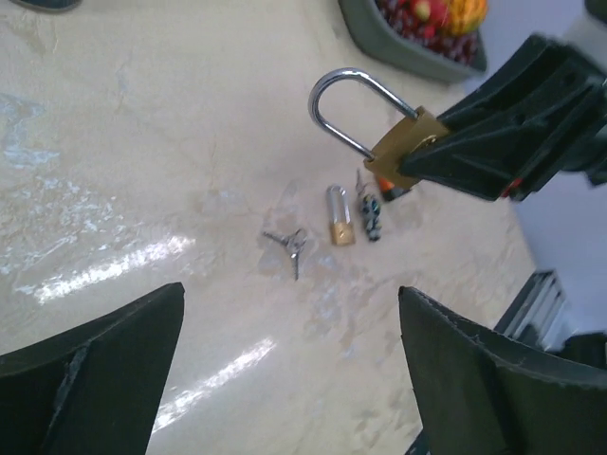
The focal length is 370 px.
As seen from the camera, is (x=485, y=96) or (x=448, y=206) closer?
(x=485, y=96)

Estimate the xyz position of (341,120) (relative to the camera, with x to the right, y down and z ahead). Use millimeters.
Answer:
(43, -145, 489)

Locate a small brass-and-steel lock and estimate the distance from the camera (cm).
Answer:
[339,216], 44.5 cm

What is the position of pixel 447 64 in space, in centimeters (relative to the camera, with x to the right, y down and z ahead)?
(22.2, -26.7, 59.2)

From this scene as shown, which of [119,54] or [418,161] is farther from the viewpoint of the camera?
[119,54]

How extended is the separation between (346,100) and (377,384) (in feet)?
1.197

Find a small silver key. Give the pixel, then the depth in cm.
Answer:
[289, 245], 38.9 cm

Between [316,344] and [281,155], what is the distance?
0.206 m

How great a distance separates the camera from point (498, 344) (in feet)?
0.283

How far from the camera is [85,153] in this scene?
0.939 feet

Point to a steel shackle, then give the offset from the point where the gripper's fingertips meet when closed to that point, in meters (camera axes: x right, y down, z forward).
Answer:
(343,103), offset (0.055, -0.196, 0.352)

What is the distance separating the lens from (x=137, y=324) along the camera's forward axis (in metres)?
0.106

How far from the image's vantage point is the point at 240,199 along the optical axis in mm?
365

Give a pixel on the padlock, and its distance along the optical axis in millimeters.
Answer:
(410, 142), 257 millimeters

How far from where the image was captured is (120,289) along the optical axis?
280 millimetres

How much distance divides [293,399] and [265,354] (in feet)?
0.173

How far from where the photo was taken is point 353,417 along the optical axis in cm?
38.9

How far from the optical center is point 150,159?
1.040 feet

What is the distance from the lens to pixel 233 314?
333 millimetres

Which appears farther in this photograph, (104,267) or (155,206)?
(155,206)

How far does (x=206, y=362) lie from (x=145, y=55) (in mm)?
280
